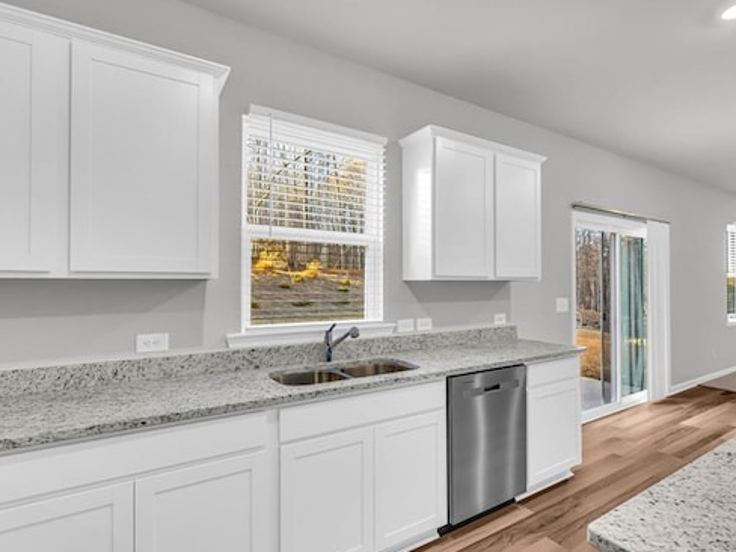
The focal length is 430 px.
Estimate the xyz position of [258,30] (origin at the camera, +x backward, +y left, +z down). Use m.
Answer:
(-2.50, 0.61, -1.39)

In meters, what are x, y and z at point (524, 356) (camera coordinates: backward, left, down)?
(-2.66, -0.99, 0.51)

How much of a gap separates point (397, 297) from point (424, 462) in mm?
1092

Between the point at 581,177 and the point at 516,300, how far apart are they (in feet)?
5.04

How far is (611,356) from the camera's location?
4.50m

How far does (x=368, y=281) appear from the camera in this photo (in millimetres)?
2884

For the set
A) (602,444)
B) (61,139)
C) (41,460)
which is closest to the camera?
(41,460)

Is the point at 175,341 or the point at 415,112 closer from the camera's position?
the point at 175,341

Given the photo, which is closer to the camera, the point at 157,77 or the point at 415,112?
the point at 157,77

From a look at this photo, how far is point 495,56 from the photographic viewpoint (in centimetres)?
265

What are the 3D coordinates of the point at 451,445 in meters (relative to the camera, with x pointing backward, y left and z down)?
(-2.33, -0.46, 0.93)

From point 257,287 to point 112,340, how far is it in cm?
74

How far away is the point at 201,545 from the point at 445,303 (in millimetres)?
2090

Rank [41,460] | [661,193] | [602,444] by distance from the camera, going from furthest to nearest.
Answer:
[661,193], [602,444], [41,460]

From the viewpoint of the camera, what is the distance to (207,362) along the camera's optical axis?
2244 millimetres

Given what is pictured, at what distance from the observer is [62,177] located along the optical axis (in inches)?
69.0

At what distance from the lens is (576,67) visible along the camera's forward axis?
2738 millimetres

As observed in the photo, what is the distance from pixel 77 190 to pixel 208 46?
1.11m

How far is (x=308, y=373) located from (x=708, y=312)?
6.18 metres

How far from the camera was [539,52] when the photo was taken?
257 cm

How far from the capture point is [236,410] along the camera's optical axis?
1740 millimetres

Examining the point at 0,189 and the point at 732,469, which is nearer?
the point at 732,469

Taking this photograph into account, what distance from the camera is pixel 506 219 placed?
311 cm
